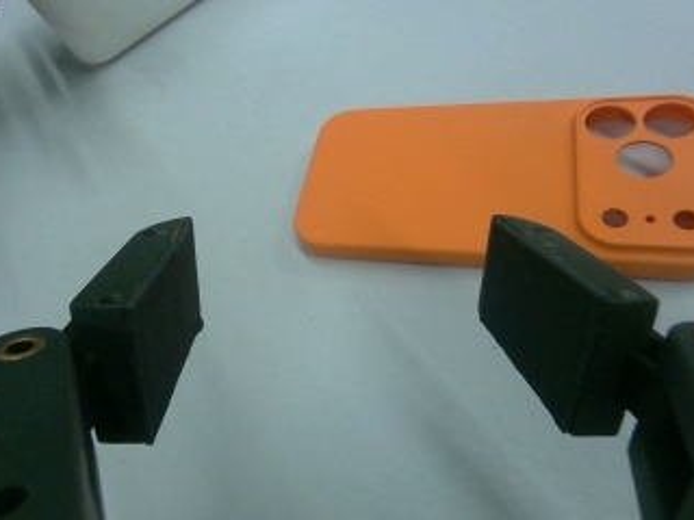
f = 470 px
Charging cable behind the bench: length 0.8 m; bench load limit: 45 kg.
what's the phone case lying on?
The phone case is lying on a pale, whitish surface.
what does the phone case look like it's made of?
Soft plastic or silicone
quick q: the case seen at (489, 185) farther from cam than point (256, 189)? Reply YES or NO.
NO.
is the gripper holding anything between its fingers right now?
No, it's empty.
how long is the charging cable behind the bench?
0.8 m
